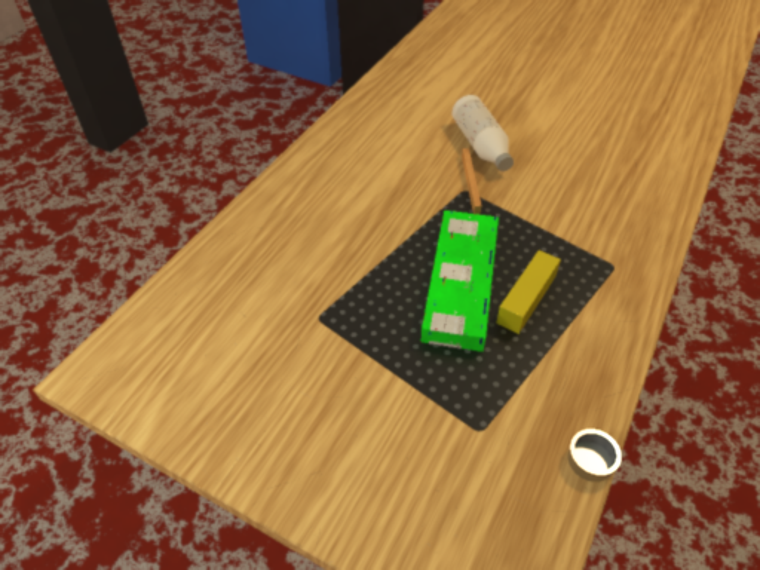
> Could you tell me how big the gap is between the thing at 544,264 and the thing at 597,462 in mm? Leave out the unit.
172
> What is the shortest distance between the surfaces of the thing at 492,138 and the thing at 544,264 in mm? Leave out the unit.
215
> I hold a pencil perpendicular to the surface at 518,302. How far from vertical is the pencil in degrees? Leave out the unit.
0
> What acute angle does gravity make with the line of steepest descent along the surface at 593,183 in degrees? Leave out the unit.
90
